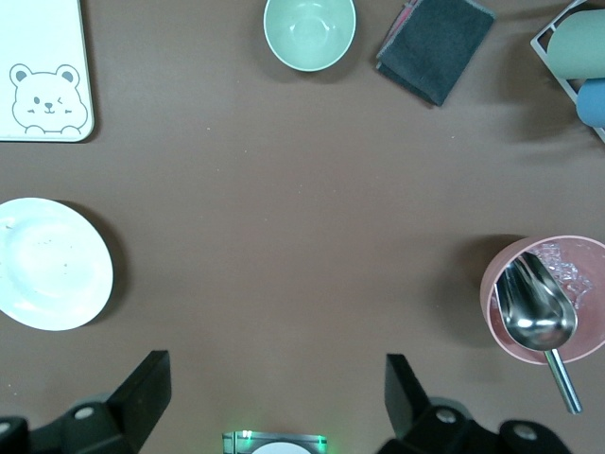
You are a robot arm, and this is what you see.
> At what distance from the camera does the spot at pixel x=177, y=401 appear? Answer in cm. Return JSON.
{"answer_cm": 67.4}
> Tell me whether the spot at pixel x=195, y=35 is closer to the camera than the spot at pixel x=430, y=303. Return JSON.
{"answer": true}
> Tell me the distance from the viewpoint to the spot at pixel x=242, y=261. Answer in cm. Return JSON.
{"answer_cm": 60.7}
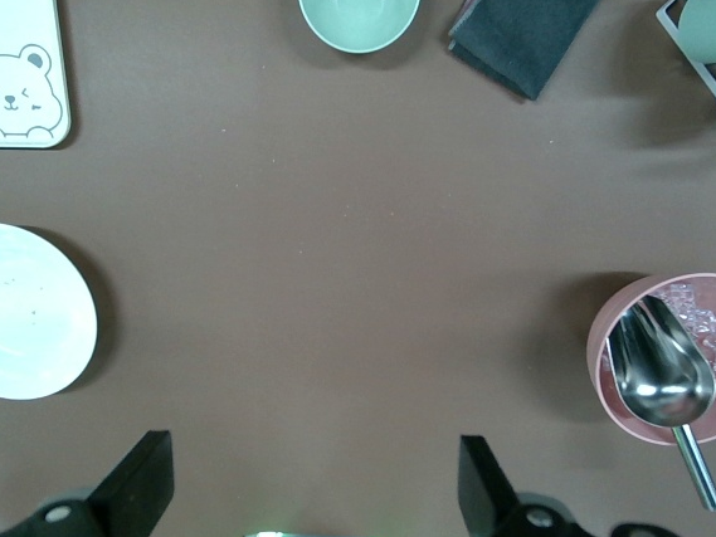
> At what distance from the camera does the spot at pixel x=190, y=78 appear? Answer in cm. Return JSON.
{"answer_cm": 54.0}
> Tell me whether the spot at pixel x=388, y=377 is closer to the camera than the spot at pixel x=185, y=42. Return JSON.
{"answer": false}
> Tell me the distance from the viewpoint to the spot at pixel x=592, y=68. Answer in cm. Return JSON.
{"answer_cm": 53.2}
